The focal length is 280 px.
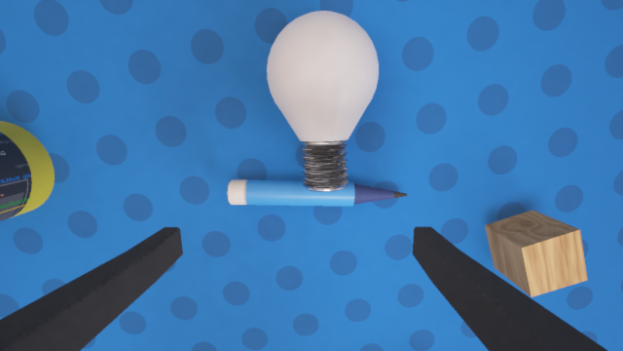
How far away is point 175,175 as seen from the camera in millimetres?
181

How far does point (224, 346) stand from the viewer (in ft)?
0.684

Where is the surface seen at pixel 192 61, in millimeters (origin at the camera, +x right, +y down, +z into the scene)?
(-71, -68, 167)

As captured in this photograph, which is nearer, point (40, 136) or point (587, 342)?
point (587, 342)

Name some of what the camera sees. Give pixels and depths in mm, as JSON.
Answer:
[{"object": "cube", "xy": [536, 252], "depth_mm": 160}, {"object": "bulb", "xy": [323, 90], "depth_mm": 119}, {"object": "marker", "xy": [302, 196], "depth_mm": 169}]

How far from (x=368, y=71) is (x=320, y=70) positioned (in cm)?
2.3

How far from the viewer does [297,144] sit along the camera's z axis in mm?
178

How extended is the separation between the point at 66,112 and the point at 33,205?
0.062m

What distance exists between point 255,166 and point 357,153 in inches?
2.62

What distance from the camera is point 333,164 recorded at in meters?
0.144

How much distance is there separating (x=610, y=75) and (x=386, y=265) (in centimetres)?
18.4

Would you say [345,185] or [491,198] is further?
[491,198]

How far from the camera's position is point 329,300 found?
0.664 ft

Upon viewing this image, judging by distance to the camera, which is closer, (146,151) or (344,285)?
(146,151)

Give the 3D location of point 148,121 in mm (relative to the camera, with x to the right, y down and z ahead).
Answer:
(-101, -34, 173)

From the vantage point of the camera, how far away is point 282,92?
127mm

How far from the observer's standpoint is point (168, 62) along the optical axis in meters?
0.167

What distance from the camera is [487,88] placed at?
173 millimetres
